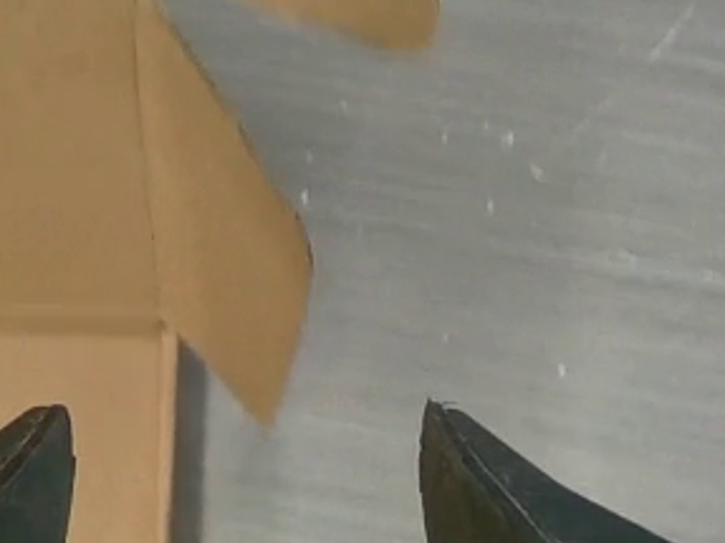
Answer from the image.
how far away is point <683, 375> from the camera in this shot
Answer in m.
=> 0.412
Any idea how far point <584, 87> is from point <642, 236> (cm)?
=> 6.6
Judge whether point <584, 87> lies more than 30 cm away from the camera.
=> Yes
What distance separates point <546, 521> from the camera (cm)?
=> 9.8
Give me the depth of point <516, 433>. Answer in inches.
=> 15.9
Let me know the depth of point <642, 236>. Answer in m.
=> 0.418
